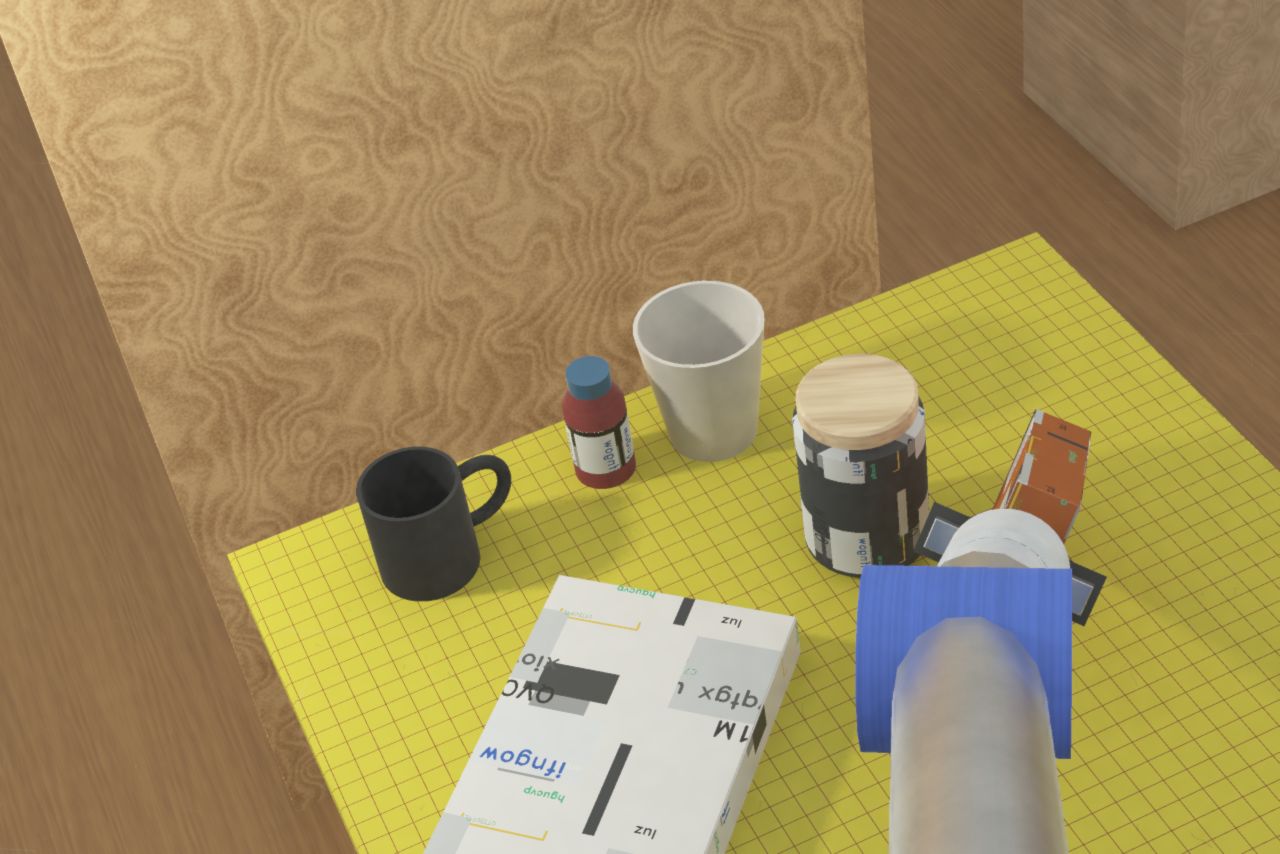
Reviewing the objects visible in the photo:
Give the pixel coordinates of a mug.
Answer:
(435, 536)

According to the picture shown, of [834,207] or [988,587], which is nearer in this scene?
[988,587]

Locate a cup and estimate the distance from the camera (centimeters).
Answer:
(707, 393), 147.8 centimeters

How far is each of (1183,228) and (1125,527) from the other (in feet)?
4.159

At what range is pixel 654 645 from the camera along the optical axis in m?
1.376

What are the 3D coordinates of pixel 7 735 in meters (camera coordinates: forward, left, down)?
(2.279, 0.651, 0.317)

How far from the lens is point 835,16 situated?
1845mm

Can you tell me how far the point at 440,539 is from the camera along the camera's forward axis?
1440 millimetres

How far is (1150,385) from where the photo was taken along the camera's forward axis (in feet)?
5.040

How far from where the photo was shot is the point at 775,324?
2032 mm

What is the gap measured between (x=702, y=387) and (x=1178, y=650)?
1.151 feet

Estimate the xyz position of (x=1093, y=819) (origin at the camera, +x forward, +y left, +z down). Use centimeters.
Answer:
(128.1, -26.2, 22.7)

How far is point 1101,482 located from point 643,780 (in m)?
0.391

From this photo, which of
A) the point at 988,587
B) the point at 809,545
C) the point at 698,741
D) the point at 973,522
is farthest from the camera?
the point at 809,545

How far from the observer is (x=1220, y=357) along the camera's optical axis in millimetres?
2462

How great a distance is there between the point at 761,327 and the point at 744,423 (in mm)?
76

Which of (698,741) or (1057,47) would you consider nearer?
(698,741)

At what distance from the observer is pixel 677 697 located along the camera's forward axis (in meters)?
1.343

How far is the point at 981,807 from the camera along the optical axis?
862 mm
